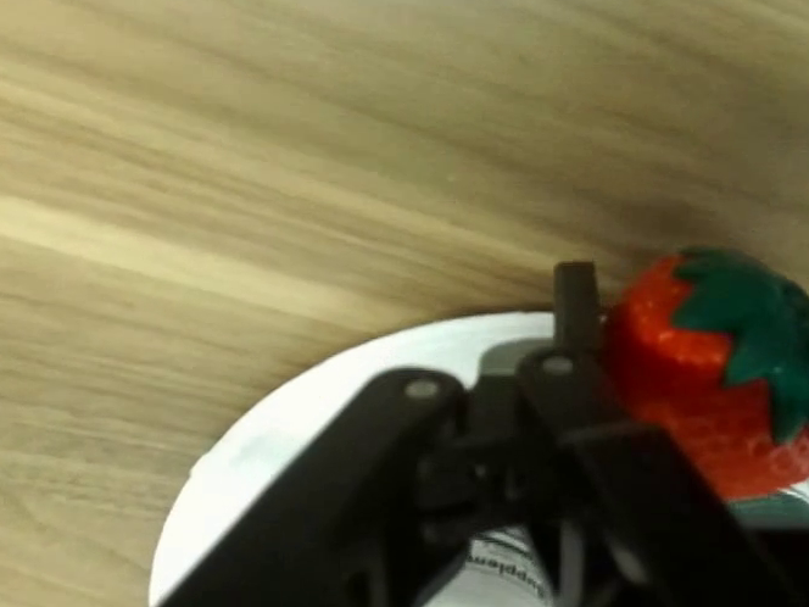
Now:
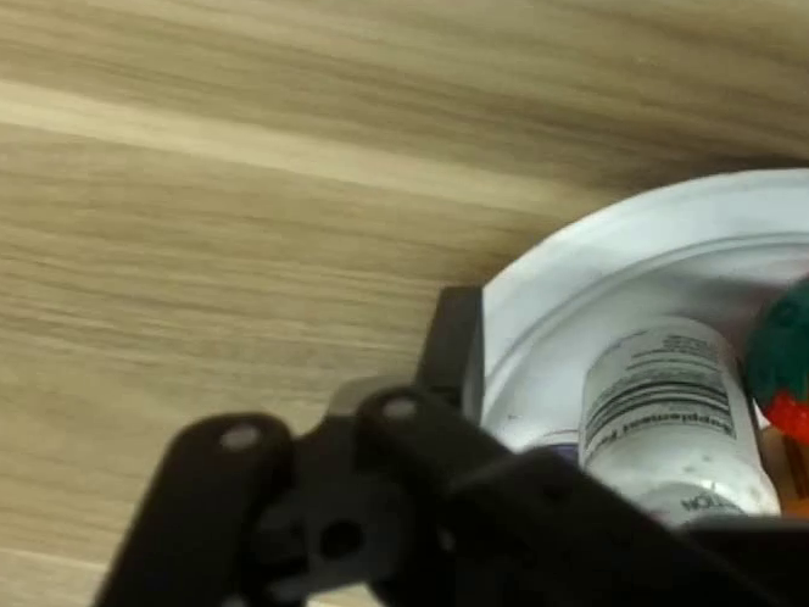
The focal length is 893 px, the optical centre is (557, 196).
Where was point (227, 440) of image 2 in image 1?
on the gripper
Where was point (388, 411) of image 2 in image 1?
on the gripper
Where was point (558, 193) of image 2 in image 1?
[357, 304]
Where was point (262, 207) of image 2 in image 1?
[30, 288]
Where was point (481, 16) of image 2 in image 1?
[285, 115]
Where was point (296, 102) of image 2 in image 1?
[76, 182]
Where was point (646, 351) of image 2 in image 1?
hidden
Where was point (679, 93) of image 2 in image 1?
[489, 217]
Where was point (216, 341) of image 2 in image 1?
out of view
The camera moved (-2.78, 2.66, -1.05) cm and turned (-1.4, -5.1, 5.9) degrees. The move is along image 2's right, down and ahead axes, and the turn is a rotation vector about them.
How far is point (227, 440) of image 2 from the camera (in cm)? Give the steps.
Match in image 1: it moves with the camera, so can't triangulate
Estimated depth ≈ 10.5 cm
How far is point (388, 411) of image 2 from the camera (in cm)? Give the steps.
Match in image 1: it moves with the camera, so can't triangulate
Estimated depth ≈ 11.3 cm
